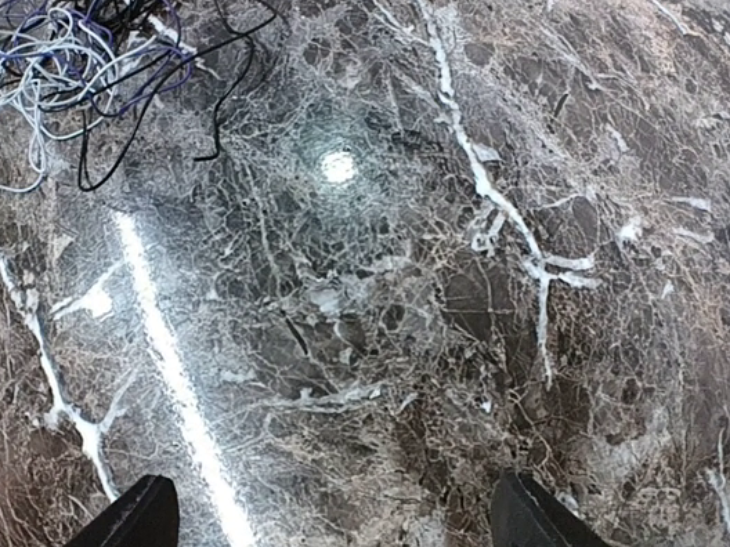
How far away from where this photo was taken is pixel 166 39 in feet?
0.811

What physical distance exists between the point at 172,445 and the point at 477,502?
0.130m

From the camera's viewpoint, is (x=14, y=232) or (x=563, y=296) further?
(x=14, y=232)

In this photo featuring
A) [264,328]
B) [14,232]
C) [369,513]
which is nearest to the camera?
[369,513]

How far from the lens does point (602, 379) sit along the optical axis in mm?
175

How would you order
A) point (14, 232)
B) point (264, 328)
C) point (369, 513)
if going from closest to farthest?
point (369, 513) < point (264, 328) < point (14, 232)

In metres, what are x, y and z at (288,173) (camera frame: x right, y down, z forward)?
(-0.035, -0.046, 0.213)

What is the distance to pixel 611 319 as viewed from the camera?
18.1cm

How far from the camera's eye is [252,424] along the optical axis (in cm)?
18.6

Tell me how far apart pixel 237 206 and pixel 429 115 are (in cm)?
9.9

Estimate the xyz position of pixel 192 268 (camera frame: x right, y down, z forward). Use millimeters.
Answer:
(-78, -2, 206)

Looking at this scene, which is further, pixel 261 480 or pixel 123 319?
pixel 123 319

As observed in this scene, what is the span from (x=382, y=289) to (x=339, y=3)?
0.166m

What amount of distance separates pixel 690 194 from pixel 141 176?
0.899ft

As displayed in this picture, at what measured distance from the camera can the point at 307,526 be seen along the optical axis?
17.2 centimetres

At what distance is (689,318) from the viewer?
0.176m

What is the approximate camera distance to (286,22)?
0.781 feet

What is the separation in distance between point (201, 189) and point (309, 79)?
78 mm

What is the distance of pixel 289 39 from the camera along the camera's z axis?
234mm

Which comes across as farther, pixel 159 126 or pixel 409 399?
pixel 159 126

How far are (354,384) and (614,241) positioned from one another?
0.418 ft

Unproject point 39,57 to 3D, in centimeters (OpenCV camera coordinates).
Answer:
(-23.0, -15.4, 25.7)

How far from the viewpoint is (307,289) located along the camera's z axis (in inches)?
7.79
